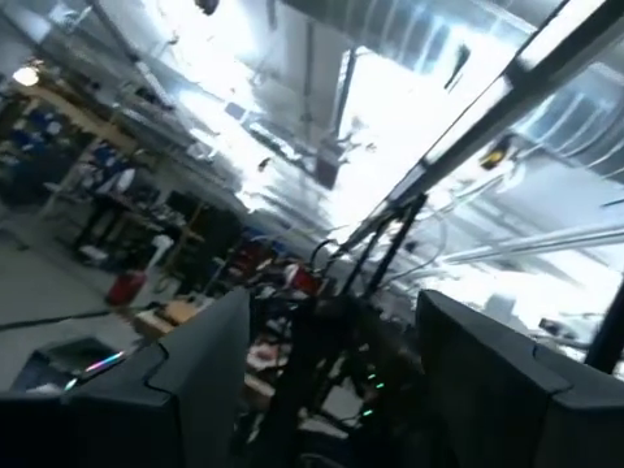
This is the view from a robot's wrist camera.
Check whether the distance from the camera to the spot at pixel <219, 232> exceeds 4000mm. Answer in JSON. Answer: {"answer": true}
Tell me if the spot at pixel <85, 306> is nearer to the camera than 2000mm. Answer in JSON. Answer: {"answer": false}
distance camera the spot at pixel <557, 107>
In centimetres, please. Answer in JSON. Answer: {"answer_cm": 220.8}
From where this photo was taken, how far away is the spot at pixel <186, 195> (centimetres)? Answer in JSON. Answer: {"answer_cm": 531.6}
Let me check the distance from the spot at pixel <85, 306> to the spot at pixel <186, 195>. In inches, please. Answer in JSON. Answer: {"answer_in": 77.9}
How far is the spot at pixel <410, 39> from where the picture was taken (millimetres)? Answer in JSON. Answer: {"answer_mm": 2330}
